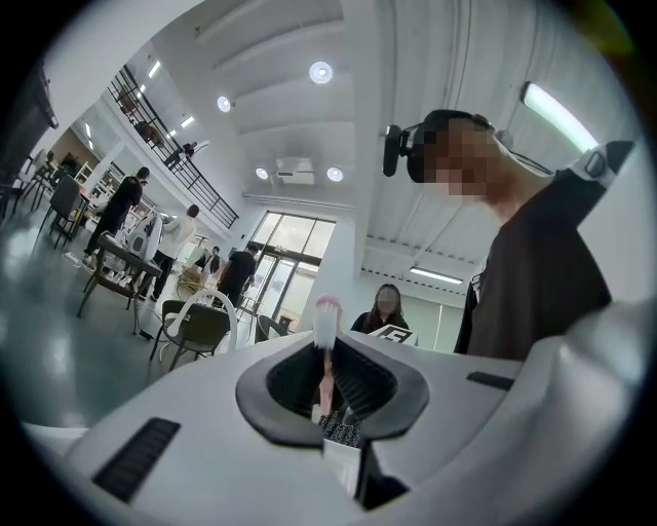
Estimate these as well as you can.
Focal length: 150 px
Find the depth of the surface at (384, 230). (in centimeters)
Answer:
About 263.0 centimeters.
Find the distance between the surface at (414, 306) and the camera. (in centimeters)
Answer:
About 409.1 centimeters.
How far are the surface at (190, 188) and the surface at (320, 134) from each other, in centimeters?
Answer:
About 463.3 centimeters.
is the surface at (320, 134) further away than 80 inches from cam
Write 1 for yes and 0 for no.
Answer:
1
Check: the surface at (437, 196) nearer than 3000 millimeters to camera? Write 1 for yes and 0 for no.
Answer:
1
